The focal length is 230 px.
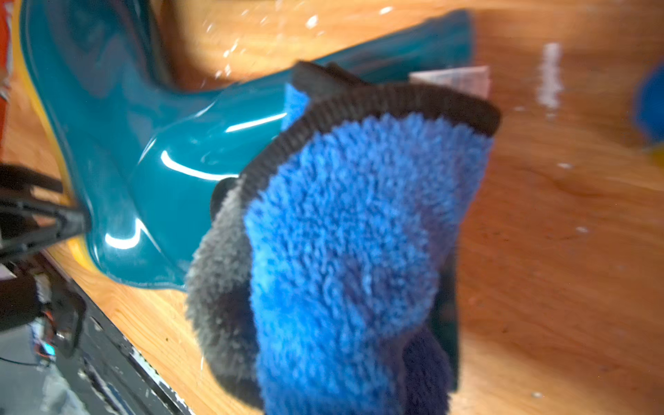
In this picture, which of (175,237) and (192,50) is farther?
(192,50)

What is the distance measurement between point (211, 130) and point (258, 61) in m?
0.075

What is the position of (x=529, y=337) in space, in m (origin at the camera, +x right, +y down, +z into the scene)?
(0.097, 0.059, 0.112)

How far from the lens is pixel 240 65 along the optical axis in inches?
7.53

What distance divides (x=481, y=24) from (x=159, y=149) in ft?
0.663

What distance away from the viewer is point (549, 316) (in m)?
0.109

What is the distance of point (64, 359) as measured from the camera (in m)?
0.307

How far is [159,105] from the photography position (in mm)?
153

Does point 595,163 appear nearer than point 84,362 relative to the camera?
Yes

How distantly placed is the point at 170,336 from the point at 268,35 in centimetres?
26.7

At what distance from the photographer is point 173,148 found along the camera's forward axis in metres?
0.153

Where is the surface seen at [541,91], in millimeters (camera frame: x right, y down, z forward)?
(102, -51, 111)

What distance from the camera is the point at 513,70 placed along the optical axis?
11.6 cm

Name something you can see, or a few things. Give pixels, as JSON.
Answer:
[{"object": "fuzzy blue cloth", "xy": [351, 233]}]

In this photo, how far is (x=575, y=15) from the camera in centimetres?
10.6

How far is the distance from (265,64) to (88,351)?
382 millimetres

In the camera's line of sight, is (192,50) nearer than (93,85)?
No

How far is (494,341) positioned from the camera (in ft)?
0.385
